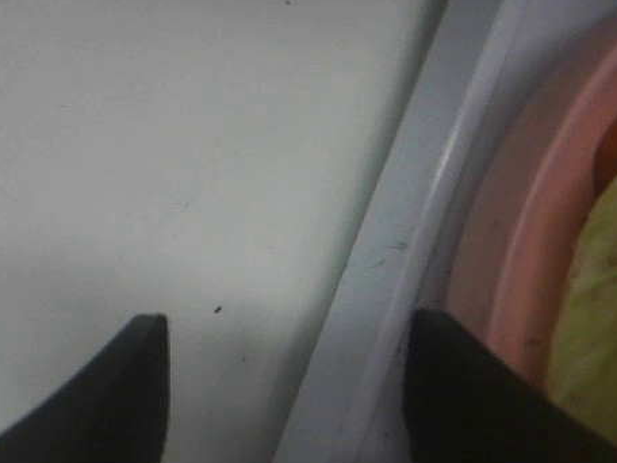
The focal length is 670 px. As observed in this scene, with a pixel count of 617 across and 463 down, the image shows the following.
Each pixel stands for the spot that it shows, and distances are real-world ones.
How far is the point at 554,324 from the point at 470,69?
0.075 metres

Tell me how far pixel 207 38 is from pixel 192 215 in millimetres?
55

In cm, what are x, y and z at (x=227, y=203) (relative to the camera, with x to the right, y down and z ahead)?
(-2.6, -0.9, 21.7)

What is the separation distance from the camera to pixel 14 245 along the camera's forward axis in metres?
0.192

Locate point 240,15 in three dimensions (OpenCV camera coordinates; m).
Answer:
(-0.021, -0.068, 0.208)

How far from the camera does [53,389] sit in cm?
20.3

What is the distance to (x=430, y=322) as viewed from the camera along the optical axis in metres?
0.113

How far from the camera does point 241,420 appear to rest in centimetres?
23.0

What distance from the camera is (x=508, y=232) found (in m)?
0.160

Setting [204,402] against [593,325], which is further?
[204,402]

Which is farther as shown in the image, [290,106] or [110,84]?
[290,106]

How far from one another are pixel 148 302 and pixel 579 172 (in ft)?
0.434

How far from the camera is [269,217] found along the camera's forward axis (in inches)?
8.79

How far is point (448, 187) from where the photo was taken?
19.4 cm

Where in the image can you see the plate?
[517, 255]

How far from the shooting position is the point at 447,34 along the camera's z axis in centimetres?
21.2

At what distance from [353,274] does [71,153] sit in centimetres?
9.2

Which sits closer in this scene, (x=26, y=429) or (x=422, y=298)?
(x=26, y=429)
